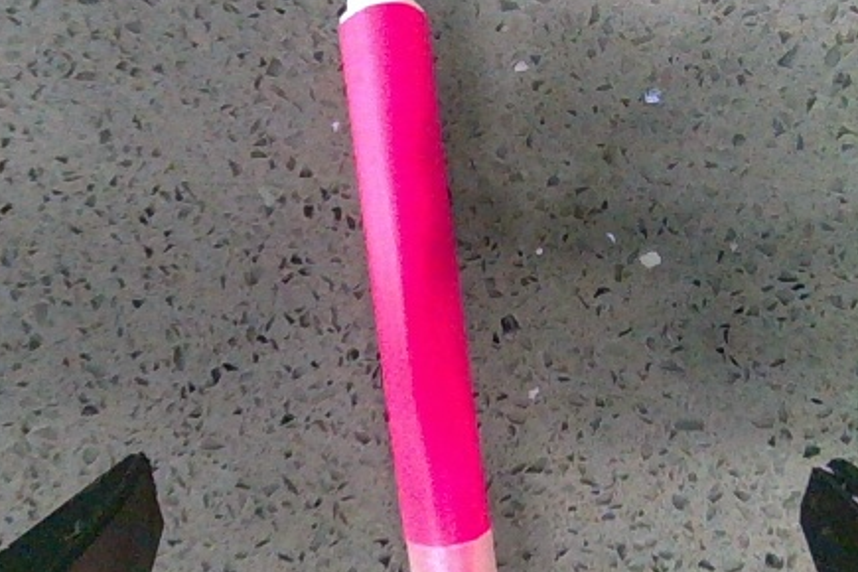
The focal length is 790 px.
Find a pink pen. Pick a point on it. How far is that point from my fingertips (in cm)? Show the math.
Where the fingertips would meet: at (463, 482), depth ≈ 10.0 cm
Pink pen: at (385, 38), depth ≈ 12.8 cm
Ahead = object depth - fingertip depth = 12.8 - 10.0 = 2.8 cm
Right of the fingertips ≈ -1.1 cm
Down from the fingertips ≈ -6.6 cm
Straight-line distance = √(ahead² + right² + down²) = √(2.8² + (-1.1)² + (-6.6)²) = 7.3 cm
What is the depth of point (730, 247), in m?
0.138
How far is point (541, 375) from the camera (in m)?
0.139
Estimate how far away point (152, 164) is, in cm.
14.5
